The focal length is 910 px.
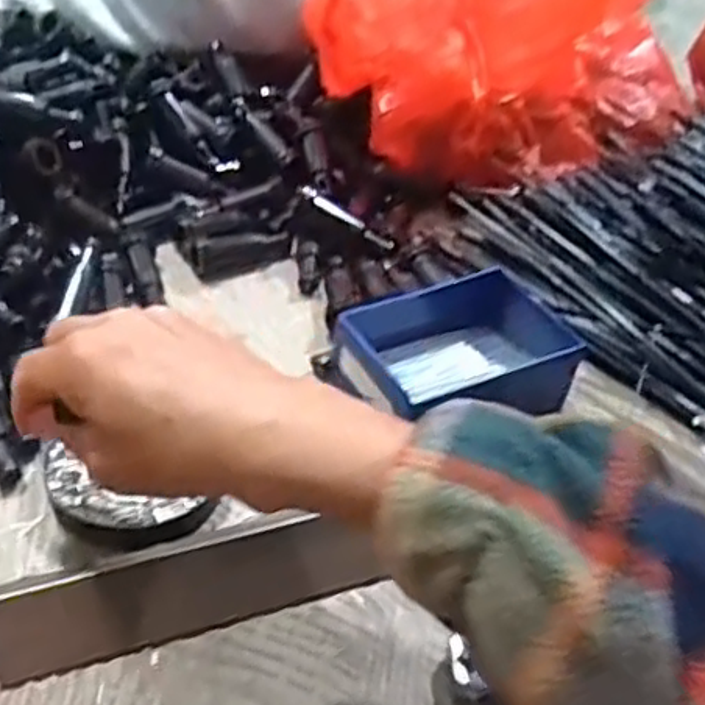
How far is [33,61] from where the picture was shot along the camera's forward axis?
2.021 feet

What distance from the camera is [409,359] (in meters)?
0.505

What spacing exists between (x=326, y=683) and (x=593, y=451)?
0.505 feet

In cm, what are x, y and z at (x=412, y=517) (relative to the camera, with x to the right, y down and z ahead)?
(1.9, 5.2, 28.7)

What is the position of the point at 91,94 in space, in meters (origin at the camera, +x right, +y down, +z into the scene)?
(-0.167, -0.164, 0.581)

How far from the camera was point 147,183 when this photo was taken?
0.595 metres

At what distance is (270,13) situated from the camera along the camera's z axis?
706mm

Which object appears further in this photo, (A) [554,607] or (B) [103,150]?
(B) [103,150]

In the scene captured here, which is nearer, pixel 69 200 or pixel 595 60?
pixel 69 200

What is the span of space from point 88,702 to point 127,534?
82 mm

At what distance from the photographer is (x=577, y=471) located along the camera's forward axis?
0.938 feet

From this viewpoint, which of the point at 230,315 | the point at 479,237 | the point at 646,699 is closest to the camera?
the point at 646,699

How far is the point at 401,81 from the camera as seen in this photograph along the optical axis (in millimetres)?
604

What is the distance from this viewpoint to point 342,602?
393mm

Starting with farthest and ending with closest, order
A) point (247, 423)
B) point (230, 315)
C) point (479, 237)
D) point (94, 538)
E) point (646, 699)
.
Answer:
1. point (479, 237)
2. point (230, 315)
3. point (94, 538)
4. point (247, 423)
5. point (646, 699)

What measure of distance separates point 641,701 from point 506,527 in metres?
0.062

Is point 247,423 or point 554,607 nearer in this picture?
point 554,607

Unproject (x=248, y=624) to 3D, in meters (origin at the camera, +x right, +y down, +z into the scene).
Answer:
(-0.045, 0.117, 0.383)

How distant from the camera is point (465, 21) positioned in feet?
2.026

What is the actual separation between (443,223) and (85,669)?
1.286ft

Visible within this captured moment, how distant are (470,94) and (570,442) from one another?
1.275ft

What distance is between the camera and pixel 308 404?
0.310 metres

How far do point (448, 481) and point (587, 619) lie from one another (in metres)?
0.058
